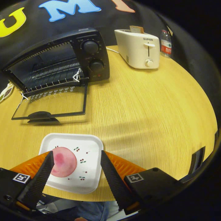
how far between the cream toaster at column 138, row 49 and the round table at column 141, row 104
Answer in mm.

205 millimeters.

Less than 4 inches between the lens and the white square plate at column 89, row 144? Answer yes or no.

No.

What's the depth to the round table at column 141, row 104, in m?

0.259 meters.

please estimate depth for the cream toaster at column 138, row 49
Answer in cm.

25.2 centimeters.

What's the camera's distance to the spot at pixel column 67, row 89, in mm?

267 millimeters.

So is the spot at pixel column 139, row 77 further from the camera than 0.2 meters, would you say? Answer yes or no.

Yes.

